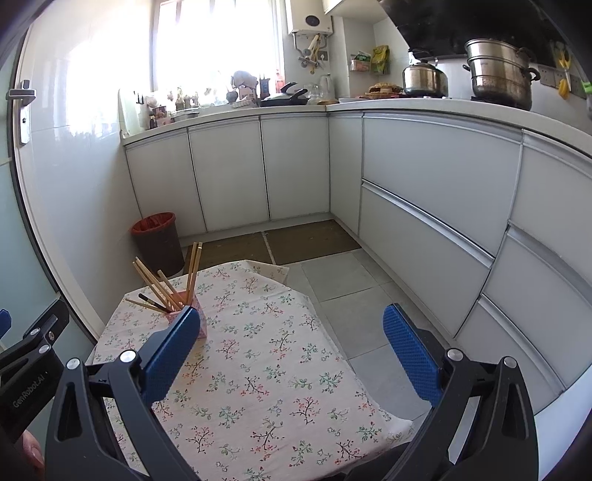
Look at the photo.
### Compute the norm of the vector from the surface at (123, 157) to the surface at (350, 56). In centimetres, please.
Around 163.0 centimetres

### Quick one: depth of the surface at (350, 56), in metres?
Around 1.179 metres

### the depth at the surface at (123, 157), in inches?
Around 37.4 inches

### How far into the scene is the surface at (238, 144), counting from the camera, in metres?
Around 1.154 metres

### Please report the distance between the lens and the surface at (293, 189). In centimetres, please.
Around 137.4 centimetres

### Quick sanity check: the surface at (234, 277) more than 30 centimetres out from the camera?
Yes

